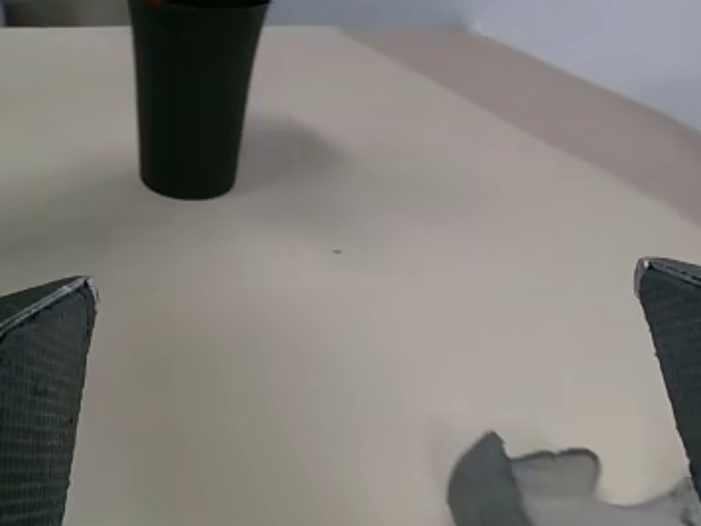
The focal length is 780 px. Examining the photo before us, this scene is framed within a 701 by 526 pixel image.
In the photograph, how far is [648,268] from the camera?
10.2 cm

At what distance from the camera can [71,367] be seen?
90mm

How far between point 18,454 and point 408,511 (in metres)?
0.222

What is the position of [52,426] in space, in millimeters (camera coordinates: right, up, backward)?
(-32, -18, -81)

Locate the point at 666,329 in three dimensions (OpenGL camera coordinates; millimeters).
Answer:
(39, -8, -98)

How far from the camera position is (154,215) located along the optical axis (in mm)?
441

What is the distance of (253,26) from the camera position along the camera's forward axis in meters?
0.417

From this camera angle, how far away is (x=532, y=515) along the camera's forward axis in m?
0.282

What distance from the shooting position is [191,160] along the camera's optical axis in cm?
44.4

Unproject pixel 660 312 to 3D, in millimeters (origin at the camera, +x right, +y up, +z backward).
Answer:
(38, -6, -99)

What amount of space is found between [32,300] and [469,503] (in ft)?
0.690

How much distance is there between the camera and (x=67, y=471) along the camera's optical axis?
3.48 inches

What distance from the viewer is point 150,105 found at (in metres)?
0.427

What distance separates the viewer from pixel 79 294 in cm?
9.4
